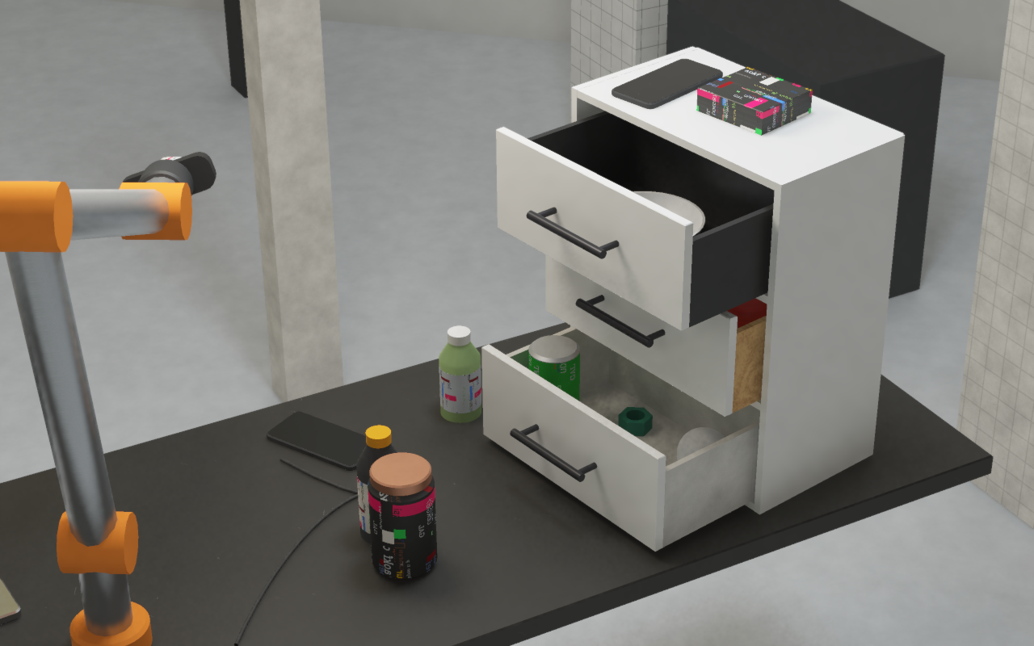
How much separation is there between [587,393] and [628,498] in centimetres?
32.0

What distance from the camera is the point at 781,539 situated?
2.371 meters

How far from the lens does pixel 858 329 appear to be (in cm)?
237.3

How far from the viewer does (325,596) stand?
2.260 metres

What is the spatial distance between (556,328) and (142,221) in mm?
823

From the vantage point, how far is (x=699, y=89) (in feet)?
7.634

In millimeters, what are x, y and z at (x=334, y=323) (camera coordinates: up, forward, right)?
(-1, 3980, -373)

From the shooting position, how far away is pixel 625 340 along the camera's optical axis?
2399 millimetres

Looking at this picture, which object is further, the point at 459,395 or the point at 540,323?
the point at 540,323

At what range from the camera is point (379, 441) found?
89.93 inches

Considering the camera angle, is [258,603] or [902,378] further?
[902,378]

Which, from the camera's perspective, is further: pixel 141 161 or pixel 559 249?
pixel 141 161

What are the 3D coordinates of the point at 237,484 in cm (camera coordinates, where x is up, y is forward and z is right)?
(-20.4, 245.9, -35.3)

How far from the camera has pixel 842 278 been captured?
90.92 inches

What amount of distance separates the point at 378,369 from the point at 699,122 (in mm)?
1943

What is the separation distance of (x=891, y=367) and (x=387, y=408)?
1.820m

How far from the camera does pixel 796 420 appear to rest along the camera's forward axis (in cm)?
236.3
